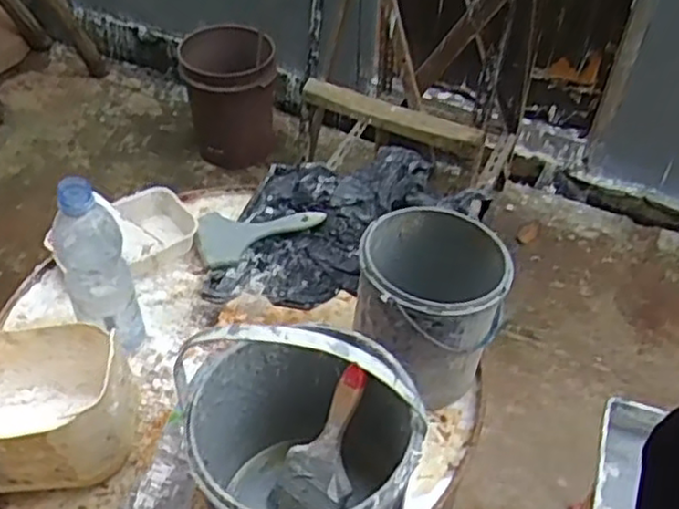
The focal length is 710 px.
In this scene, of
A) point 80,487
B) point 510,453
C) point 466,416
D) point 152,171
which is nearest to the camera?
point 80,487

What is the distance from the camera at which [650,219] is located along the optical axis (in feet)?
8.71

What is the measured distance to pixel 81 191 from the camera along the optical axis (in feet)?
2.20

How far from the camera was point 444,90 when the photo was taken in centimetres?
274.7

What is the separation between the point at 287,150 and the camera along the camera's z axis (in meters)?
2.86

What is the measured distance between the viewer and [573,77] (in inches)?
101.53

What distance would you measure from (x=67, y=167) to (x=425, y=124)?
1565mm

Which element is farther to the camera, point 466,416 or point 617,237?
point 617,237

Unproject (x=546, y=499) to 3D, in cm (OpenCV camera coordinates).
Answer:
(51.1, 60.5, 175.0)

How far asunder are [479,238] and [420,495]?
0.28 metres

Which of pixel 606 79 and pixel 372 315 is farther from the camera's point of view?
pixel 606 79

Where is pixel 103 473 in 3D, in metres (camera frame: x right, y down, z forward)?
(-0.227, 0.211, 0.682)

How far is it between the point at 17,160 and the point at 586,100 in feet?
6.99

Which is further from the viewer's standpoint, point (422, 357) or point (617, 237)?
point (617, 237)

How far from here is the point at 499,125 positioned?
239.5 cm

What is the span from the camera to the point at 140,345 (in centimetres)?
84.9

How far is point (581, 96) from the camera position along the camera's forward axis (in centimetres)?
261.9

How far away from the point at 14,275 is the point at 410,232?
1.85 m

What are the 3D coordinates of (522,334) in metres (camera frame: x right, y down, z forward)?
(0.546, 0.238, 2.114)

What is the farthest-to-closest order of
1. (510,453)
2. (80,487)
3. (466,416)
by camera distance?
(510,453) → (466,416) → (80,487)

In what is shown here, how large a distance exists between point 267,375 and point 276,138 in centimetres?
223.6

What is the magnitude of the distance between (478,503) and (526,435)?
0.24 metres

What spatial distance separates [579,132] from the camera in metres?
2.67
